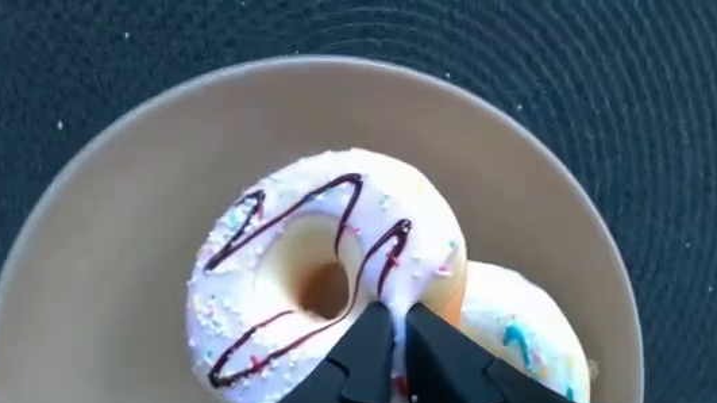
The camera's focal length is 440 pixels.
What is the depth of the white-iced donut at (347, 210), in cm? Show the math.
Actual size ≈ 7.1 cm
Opposite edges: (187, 305), (463, 241)
Size in the image = sqrt((463 - 187)^2 + (305 - 241)^2) = 283 px
Depth = focal length * actual size / size in the image = 440 * 7.1 / 283 = 11.0 cm
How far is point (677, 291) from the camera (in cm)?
16.3
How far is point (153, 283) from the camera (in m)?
0.153
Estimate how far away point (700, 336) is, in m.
0.165
